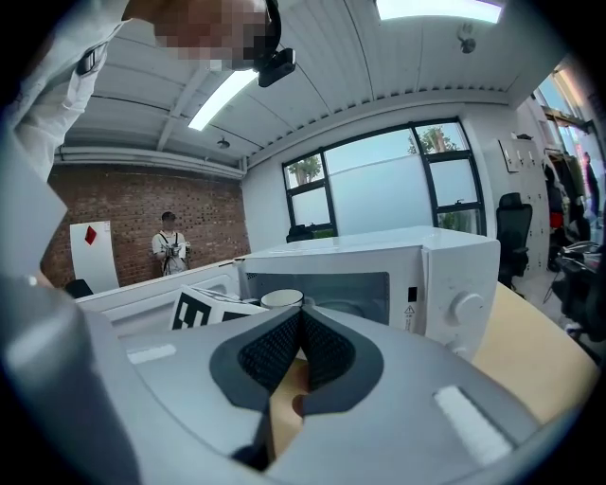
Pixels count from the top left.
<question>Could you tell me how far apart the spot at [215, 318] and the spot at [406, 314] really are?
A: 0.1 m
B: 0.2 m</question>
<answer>B: 0.2 m</answer>
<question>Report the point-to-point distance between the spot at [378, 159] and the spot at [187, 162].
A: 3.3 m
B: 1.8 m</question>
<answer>A: 3.3 m</answer>
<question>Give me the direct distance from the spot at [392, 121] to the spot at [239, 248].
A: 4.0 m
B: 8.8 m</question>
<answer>A: 4.0 m</answer>
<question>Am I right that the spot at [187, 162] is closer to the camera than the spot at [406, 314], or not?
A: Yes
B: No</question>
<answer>B: No</answer>
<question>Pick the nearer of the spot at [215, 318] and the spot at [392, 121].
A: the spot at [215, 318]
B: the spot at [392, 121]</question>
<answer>A: the spot at [215, 318]</answer>
